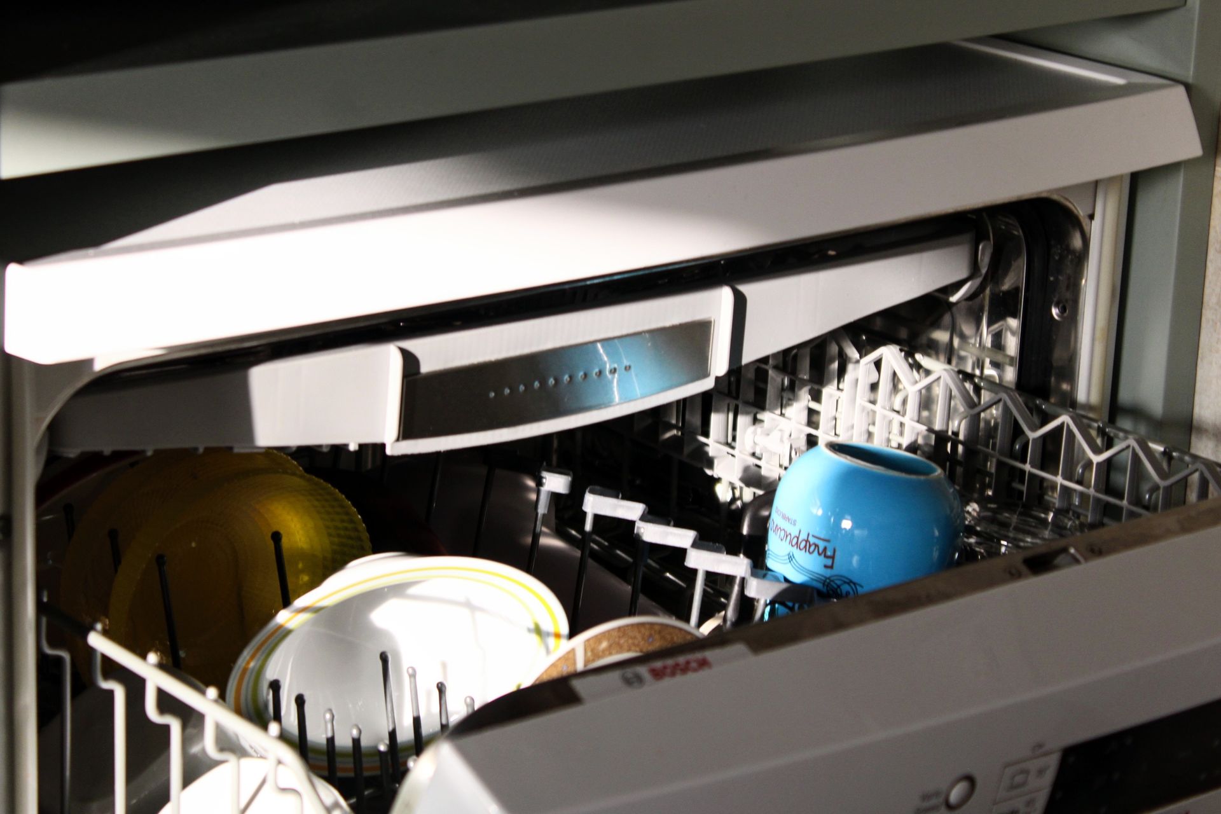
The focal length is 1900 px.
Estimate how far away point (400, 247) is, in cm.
91.8
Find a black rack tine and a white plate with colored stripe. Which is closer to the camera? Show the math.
Black rack tine: pixel (391, 717), depth ~ 98.3 cm
White plate with colored stripe: pixel (412, 631), depth ~ 108.4 cm
Compare the depths: 98.3 < 108.4
Closer to the camera: black rack tine
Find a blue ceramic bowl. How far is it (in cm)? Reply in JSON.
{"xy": [862, 519], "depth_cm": 103.8}
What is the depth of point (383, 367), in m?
0.981
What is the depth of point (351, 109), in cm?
89.2
